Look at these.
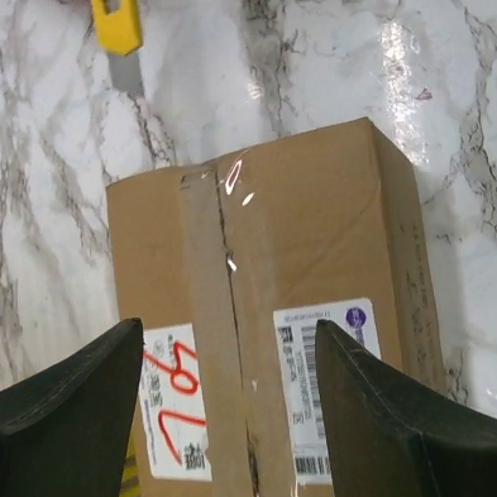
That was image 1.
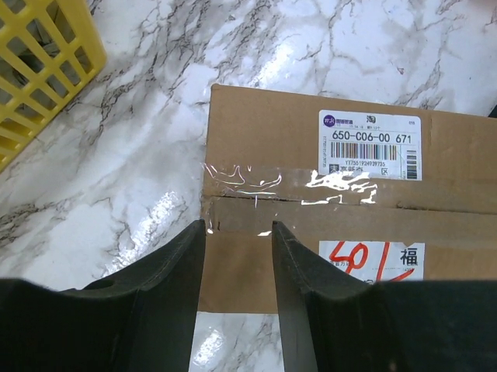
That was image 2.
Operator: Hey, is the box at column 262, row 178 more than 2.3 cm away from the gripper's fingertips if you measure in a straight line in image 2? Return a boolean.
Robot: true
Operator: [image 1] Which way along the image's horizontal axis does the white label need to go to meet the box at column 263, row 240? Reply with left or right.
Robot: right
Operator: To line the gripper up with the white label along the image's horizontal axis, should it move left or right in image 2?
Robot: right
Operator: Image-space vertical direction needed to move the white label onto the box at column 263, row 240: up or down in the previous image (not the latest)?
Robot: up
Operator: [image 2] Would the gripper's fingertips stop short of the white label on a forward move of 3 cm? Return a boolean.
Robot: true
